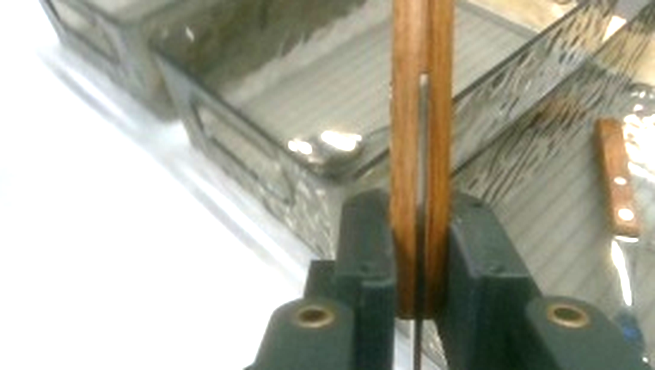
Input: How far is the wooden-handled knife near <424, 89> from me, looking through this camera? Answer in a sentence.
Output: Measured from the camera, the wooden-handled knife near <424, 89> is 7.9 centimetres away.
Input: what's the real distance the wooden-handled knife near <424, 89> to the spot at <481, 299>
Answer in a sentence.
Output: From the wooden-handled knife near <424, 89> to the spot at <481, 299> it is 3.2 centimetres.
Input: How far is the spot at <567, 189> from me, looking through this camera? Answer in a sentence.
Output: Relative to the camera, the spot at <567, 189> sits at a depth of 29.3 centimetres.
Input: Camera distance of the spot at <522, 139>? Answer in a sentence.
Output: The spot at <522, 139> is at a depth of 24.8 centimetres.
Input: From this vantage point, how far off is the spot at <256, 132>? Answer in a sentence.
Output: The camera is separated from the spot at <256, 132> by 23.7 centimetres.
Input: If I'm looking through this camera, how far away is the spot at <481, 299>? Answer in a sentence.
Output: From the lens, the spot at <481, 299> is about 7.3 centimetres away.
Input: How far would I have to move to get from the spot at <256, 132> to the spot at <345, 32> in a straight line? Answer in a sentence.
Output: From the spot at <256, 132> to the spot at <345, 32> it is 19.4 centimetres.
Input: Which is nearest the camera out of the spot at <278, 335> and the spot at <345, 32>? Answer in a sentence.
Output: Between the spot at <278, 335> and the spot at <345, 32>, the one closer to the camera is the spot at <278, 335>.
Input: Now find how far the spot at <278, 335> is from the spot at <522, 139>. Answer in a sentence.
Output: Taking depth into account, the spot at <522, 139> and the spot at <278, 335> are 21.3 centimetres apart.
